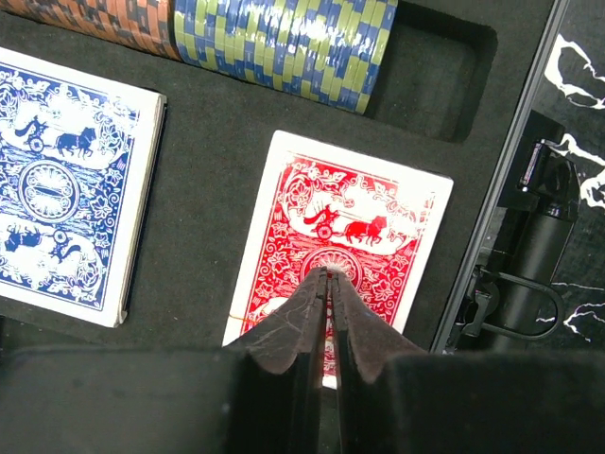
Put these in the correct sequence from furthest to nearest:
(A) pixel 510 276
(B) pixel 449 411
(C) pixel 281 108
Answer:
1. (A) pixel 510 276
2. (C) pixel 281 108
3. (B) pixel 449 411

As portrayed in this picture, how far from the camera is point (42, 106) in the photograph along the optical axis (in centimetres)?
14.9

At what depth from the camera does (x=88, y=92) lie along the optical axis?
0.481 feet

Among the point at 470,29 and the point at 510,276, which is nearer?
the point at 470,29

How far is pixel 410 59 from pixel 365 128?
4.1cm

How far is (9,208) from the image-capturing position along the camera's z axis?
15.8cm

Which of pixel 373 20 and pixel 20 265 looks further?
pixel 20 265

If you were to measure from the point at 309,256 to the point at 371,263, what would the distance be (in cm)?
2.2

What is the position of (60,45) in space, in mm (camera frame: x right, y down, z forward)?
(-85, -64, 151)

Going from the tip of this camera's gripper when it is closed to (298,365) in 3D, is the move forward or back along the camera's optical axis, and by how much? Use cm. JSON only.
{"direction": "back", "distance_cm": 8.1}

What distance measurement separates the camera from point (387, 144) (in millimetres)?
145

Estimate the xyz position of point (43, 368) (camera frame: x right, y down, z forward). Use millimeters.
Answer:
(-21, 11, 34)

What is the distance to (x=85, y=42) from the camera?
0.15 meters

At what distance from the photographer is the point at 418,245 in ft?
0.47

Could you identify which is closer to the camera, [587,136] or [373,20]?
[373,20]

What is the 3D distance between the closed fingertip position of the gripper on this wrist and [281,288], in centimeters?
1.7

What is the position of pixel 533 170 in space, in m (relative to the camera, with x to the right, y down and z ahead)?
(0.088, -0.021, 0.148)

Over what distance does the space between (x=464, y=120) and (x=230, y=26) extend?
0.09 m

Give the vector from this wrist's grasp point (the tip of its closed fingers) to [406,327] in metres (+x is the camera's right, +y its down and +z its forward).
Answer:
(0.031, 0.020, 0.008)

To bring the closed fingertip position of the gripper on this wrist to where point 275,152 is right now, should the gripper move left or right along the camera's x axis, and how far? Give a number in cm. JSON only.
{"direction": "left", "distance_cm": 1.8}

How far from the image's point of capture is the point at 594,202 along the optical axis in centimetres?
19.1

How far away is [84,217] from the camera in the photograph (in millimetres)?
155

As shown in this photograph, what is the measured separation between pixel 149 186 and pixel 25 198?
0.04m

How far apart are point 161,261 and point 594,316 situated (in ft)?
0.70

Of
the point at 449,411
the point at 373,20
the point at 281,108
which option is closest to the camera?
the point at 449,411

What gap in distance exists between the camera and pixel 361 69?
0.419 feet

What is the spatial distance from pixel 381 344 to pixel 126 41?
5.20 inches
